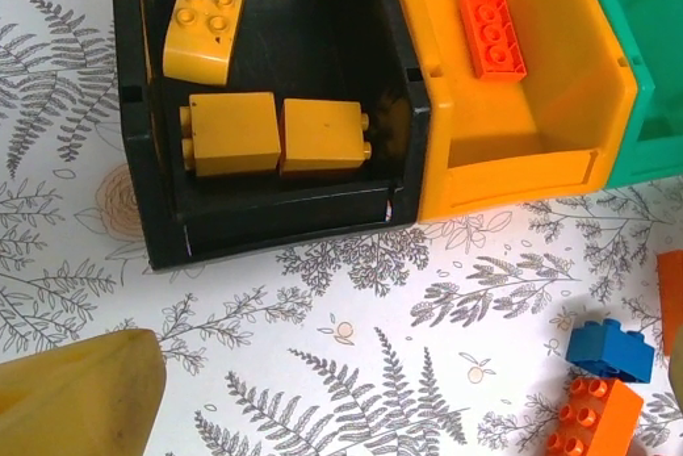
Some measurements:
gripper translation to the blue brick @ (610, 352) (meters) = right by 0.103, down by 0.131 and forward by 0.125
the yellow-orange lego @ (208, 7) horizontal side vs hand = left
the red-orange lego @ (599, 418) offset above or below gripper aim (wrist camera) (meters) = down by 0.149
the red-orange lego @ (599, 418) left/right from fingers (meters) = right by 0.092
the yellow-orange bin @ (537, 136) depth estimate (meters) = 0.331
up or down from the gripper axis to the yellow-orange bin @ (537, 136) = down
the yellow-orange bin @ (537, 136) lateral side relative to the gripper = right
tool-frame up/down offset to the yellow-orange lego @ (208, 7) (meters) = up by 0.028
